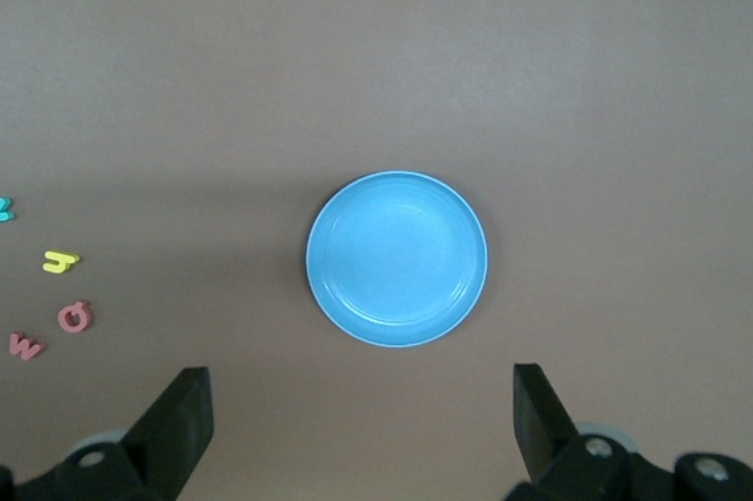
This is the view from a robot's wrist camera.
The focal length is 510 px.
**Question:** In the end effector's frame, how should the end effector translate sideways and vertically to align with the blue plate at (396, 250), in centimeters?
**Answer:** Right 1.3 cm / down 6.0 cm.

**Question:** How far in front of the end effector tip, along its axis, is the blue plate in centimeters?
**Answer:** 40.7 cm.

